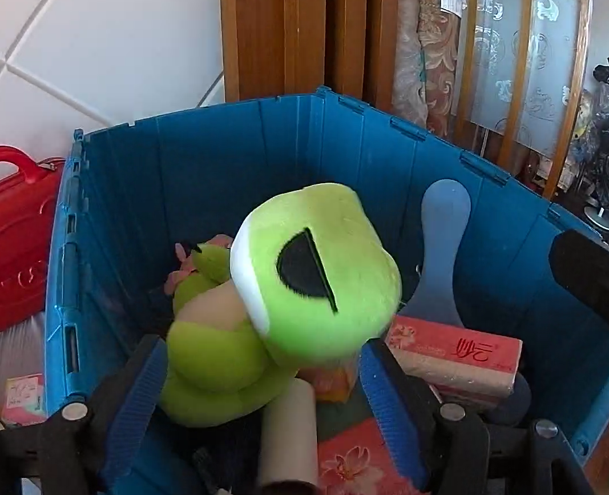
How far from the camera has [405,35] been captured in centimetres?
83.8

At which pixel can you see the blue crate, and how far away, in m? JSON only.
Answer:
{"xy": [204, 149], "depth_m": 0.495}

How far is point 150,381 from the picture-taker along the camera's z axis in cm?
9.1

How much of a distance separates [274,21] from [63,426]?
0.730m

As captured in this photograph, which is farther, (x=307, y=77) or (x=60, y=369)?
(x=307, y=77)

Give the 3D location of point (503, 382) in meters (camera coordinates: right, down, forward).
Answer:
(0.149, 0.097, 0.215)

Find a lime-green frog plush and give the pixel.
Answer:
(261,298)

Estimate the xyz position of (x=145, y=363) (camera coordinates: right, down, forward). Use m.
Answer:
(-0.045, 0.034, 0.089)

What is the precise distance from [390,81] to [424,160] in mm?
594

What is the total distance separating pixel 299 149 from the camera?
0.577m

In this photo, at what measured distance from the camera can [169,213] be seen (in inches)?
20.21

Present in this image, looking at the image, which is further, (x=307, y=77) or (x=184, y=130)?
(x=307, y=77)

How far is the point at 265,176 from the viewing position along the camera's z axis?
57.0cm

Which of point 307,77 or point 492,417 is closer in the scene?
point 492,417

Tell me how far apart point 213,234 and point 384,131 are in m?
0.321

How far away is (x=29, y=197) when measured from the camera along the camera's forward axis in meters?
0.402

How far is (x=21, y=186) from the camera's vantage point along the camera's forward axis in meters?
0.399

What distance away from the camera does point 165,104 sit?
641 millimetres

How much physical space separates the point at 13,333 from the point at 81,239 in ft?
1.468
